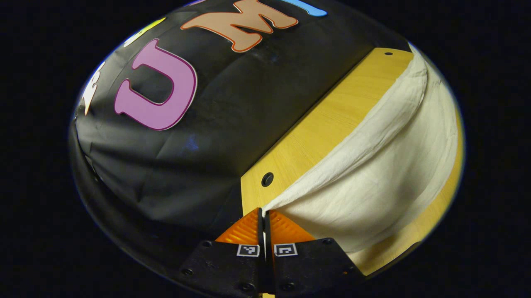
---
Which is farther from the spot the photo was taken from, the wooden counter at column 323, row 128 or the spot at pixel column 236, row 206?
The spot at pixel column 236, row 206.
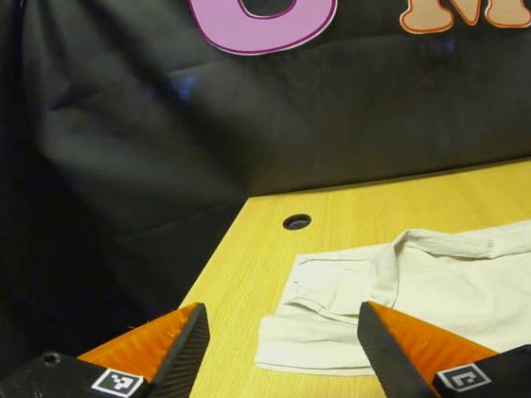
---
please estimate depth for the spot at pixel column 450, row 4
356 mm.
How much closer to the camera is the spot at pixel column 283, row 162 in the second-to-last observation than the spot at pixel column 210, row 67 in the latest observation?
93 mm.
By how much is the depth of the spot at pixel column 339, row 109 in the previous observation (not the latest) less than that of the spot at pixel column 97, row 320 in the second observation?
313 mm.
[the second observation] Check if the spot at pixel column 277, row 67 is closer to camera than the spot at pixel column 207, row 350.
No.
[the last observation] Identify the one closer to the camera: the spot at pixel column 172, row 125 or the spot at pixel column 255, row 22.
The spot at pixel column 255, row 22.
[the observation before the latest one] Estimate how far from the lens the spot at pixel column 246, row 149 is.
495 mm.
